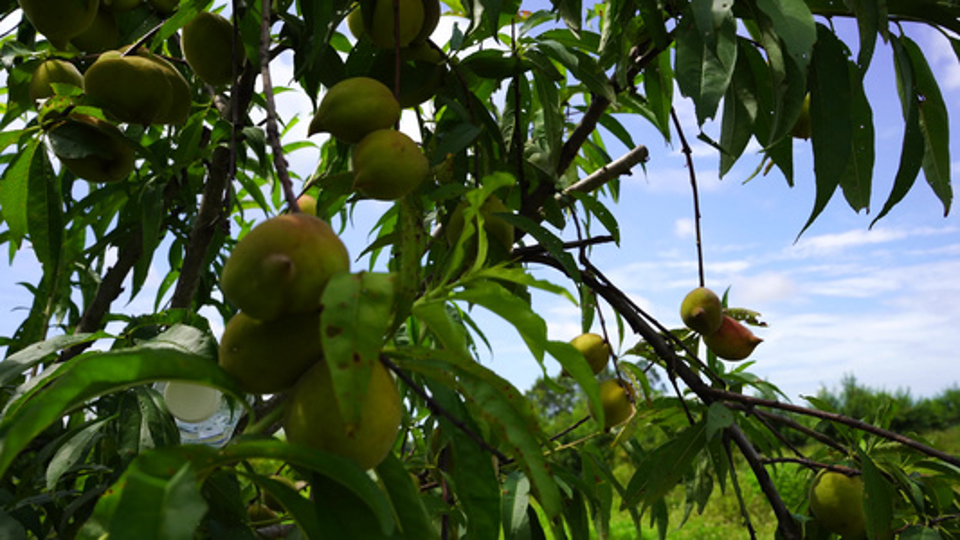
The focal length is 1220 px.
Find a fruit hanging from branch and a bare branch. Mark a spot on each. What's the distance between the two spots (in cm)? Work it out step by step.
Fruit hanging from branch: pixel (283, 267), depth: about 61.3 cm
Bare branch: pixel (609, 171), depth: about 112.3 cm
Difference in the image plane: about 23.6 cm
Depth difference = 112.3 - 61.3 = 51.0 cm
Total distance = sqrt(difference in the image plane^2 + depth difference^2) = sqrt(23.6^2 + 51.0^2) = 56.2 cm
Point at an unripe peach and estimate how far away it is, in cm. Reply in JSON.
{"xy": [732, 341], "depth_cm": 109.0}
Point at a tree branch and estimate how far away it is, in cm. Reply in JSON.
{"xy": [213, 195], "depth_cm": 105.9}
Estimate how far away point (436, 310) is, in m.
0.652
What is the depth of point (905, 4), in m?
0.892
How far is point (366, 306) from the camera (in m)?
0.591
